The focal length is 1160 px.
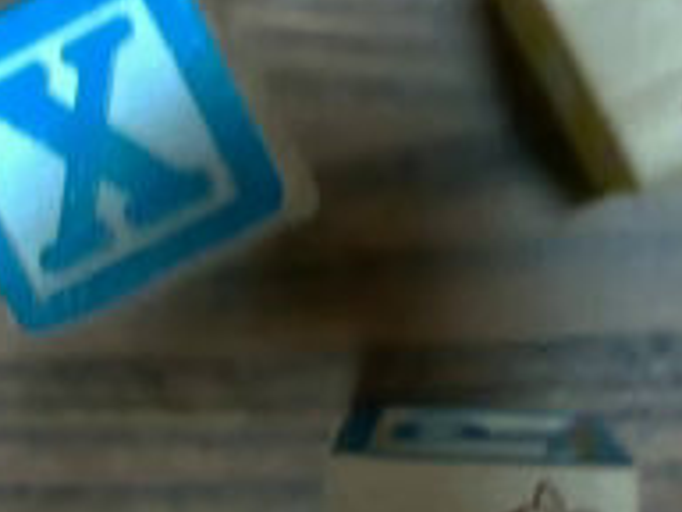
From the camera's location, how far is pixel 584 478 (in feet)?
0.358

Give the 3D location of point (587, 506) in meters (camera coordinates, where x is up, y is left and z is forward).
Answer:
(-0.023, -0.023, 0.109)

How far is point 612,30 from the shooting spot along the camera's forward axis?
4.24 inches

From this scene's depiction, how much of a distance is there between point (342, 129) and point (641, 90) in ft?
0.141

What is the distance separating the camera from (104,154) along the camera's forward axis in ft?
0.367

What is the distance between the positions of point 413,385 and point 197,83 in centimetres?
5.0

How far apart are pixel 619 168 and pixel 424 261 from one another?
0.034 m

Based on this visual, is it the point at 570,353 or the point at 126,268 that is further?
the point at 570,353

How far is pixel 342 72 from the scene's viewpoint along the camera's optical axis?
0.140m

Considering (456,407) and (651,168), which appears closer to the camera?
(651,168)

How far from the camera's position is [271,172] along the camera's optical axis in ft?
0.360

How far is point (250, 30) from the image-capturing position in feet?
0.462

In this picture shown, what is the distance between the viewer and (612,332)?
0.456 ft

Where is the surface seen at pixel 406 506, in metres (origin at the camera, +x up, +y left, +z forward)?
(-0.024, -0.006, 0.111)

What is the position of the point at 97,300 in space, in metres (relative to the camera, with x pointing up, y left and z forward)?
(-0.004, 0.023, 0.113)

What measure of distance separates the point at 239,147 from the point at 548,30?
33 millimetres

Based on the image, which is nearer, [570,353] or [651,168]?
[651,168]

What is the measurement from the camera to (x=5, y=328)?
145 millimetres

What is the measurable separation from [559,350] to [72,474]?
6.2 cm

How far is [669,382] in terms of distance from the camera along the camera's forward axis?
0.139 m

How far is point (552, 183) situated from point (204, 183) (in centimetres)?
4.8
